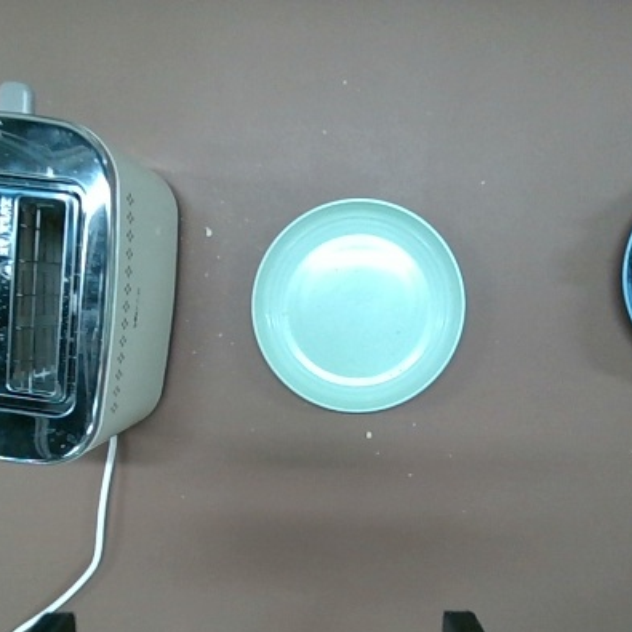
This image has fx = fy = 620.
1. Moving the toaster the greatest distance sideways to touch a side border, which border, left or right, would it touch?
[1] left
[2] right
[2]
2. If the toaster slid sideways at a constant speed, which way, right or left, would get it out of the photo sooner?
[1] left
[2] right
[1]
